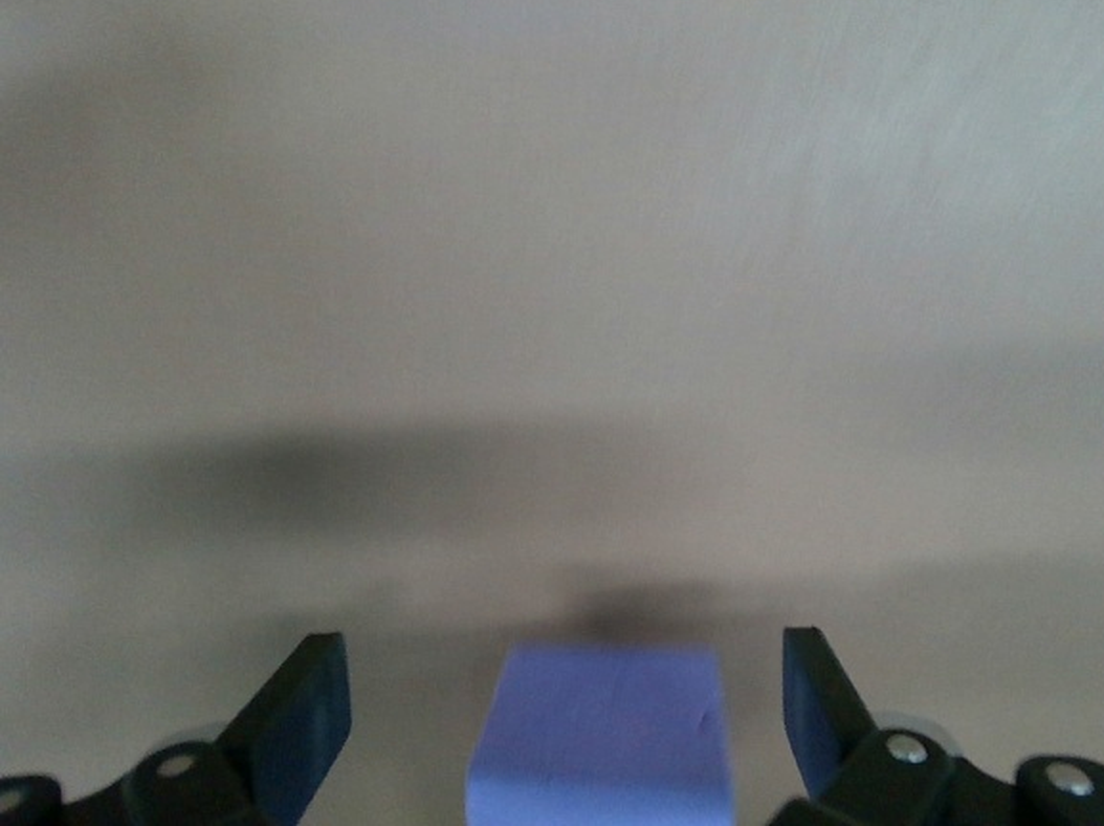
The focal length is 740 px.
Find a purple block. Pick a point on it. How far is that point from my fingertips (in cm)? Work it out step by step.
Where the fingertips would meet: pixel (568, 639), depth ~ 16.4 cm
Purple block: pixel (603, 740), depth ~ 15.1 cm
Forward = object depth - fingertip depth = 15.1 - 16.4 = -1.3 cm
Right of the fingertips ~ 0.8 cm
Down from the fingertips ~ 1.7 cm
Distance = sqrt(forward**2 + right**2 + down**2) = sqrt((-1.3)**2 + 0.8**2 + 1.7**2) = 2.3 cm
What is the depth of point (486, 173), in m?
0.203
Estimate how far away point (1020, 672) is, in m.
0.207
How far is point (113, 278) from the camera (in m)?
0.210
